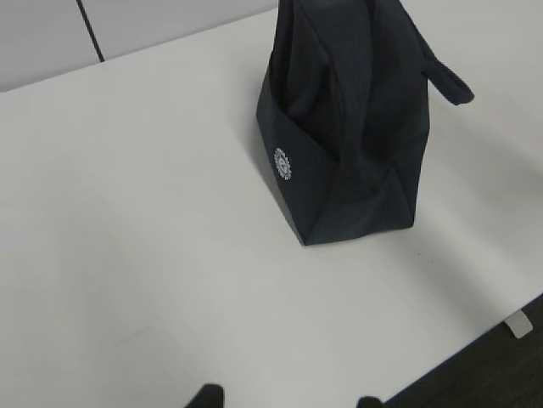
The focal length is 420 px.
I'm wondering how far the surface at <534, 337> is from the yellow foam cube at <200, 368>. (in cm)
I don't see any yellow foam cube in this image.
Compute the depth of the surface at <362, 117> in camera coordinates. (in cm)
Looks like 33.2 cm.
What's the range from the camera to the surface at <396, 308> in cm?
It's roughly 38.5 cm from the lens.
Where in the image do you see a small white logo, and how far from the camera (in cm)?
<282, 163>, 42.0 cm
